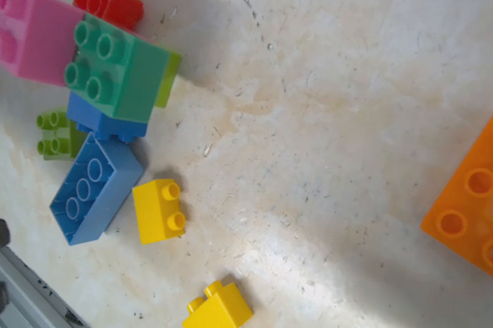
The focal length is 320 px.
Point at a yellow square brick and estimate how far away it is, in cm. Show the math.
Pixel: (156, 196)
Endpoints: (136, 214), (179, 206)
Apparent span = √((179 - 136)² + (214 - 206)²) = 44 px
Actual span ≈ 2.4 cm
Depth = focal length · actual span / apparent span = 320 · 2.4 / 44 = 17.5 cm
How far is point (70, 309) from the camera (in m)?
0.244
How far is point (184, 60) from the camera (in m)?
0.178
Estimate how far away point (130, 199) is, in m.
0.202
